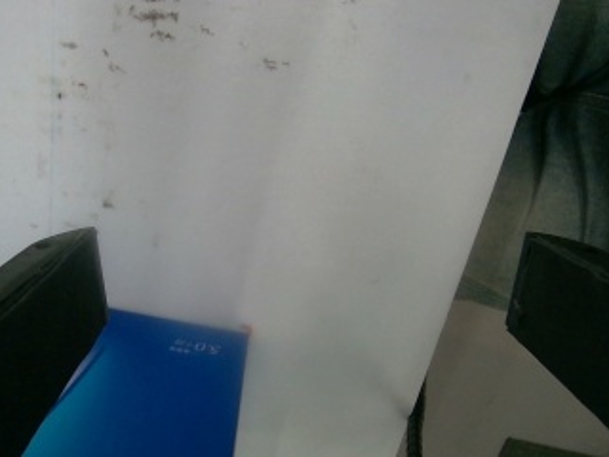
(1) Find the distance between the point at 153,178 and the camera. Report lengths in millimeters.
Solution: 272 millimeters.
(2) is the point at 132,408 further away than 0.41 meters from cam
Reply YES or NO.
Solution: NO.
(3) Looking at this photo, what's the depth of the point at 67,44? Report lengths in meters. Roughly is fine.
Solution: 0.24 meters.
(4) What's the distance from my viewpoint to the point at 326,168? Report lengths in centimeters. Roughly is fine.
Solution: 28 centimeters.
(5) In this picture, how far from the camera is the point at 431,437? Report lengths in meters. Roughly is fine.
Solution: 1.19 meters.
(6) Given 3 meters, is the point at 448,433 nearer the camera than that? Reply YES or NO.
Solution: YES.
